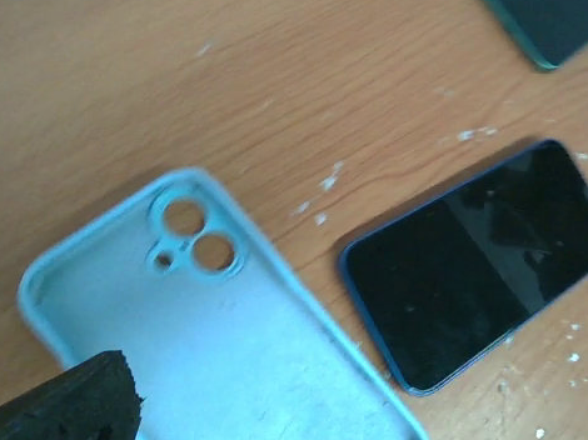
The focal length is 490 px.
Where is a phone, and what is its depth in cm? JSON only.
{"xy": [457, 270], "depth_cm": 22.2}
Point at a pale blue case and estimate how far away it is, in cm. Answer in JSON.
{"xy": [265, 406], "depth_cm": 18.2}
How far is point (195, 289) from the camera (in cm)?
18.5
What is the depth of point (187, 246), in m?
0.188
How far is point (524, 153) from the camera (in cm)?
25.4
